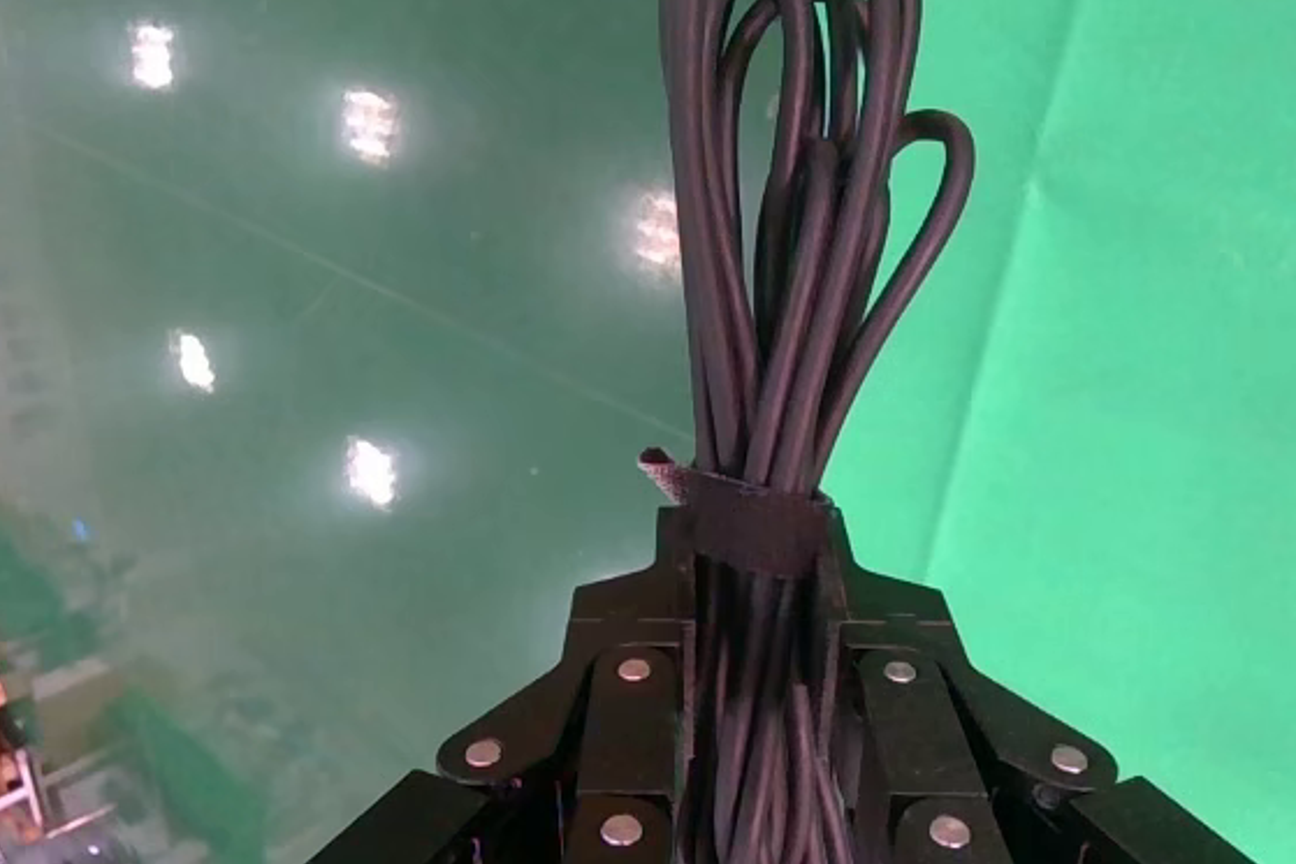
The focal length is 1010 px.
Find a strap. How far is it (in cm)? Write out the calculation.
Pixel: (756, 524)
Opposite edges: (716, 558), (739, 480)
Size in the image = sqrt((739 - 716)^2 + (558 - 480)^2) = 81 px
Actual size: about 1.2 cm
Distance = focal length * actual size / size in the image = 1010 * 1.2 / 81 = 15.0 cm
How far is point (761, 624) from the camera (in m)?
0.150
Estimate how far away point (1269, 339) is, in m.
0.355
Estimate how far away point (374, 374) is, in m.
0.663
